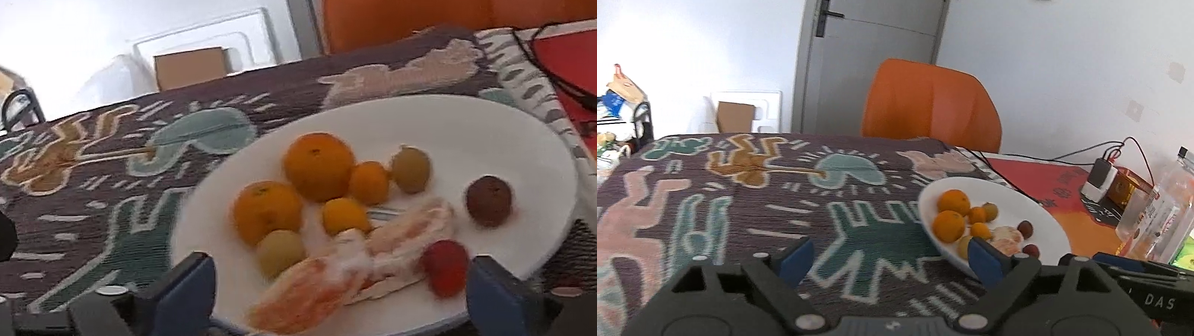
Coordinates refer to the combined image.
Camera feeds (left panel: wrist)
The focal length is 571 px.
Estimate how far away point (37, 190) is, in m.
0.454
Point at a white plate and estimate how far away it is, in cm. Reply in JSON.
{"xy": [537, 142], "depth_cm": 29.3}
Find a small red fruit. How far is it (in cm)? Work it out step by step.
Position in the image: (446, 268)
Opposite edges: (425, 278), (469, 258)
Size in the image = √((469 − 425)² + (278 − 258)²) = 48 px
Actual size ≈ 2.2 cm
Distance = focal length × actual size ÷ size in the image = 571 × 2.2 ÷ 48 = 26.2 cm
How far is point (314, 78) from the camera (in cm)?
53.5
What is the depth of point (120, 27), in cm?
181.7
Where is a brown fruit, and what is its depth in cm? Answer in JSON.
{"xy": [488, 201], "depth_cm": 27.7}
